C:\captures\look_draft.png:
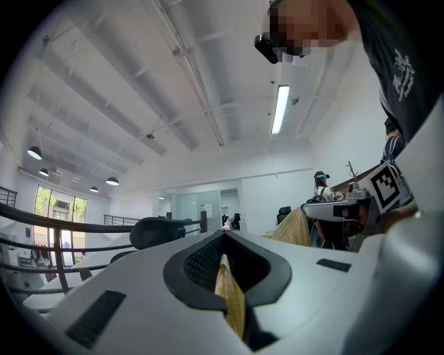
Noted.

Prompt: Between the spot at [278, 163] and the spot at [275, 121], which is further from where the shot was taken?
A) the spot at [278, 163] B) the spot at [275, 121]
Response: A

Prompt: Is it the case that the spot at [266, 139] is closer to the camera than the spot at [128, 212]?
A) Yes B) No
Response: A

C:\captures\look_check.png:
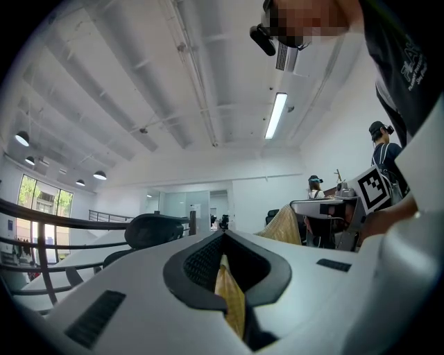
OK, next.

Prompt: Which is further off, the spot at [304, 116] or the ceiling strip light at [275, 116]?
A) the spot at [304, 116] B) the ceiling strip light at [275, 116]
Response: A

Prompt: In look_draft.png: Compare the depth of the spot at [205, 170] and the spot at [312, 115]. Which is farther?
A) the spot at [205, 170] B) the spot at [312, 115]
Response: A

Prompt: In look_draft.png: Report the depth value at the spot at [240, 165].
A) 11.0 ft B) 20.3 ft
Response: A

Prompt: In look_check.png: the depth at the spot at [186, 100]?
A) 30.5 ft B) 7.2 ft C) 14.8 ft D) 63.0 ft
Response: B

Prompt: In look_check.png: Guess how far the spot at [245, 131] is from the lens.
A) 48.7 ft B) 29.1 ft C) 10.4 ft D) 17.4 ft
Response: C

